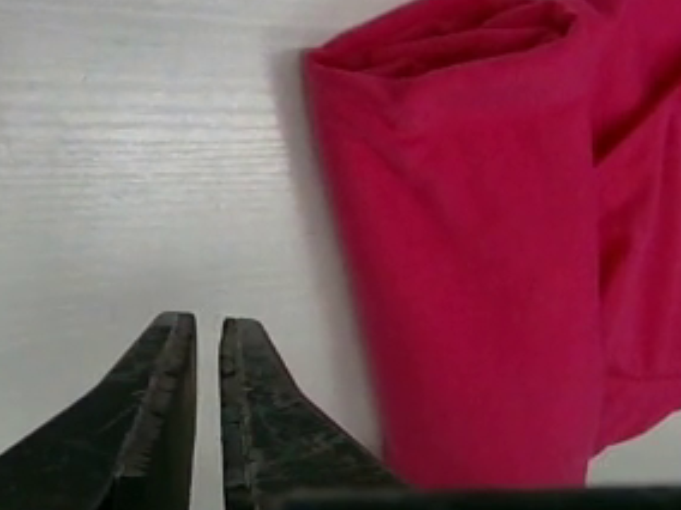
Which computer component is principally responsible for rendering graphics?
The graphics processing unit (GPU)
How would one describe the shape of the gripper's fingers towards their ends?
Tapered, with blunt tips
what is distance between the shirt at pixel (622, 216) and pixel (478, 410)
Reply in plain English.
roughly 85 mm
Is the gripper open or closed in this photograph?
Nearly closed, with a narrow gap
Q: distance between pixel (284, 288) and pixel (377, 161)? Reply in plain English.
54 mm
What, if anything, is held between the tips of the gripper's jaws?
Nothing is held between the tips of the jaws.
does pixel (377, 161) sit closer to the lens than the shirt at pixel (622, 216) does
Yes.
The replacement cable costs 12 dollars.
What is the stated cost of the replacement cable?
12 dollars
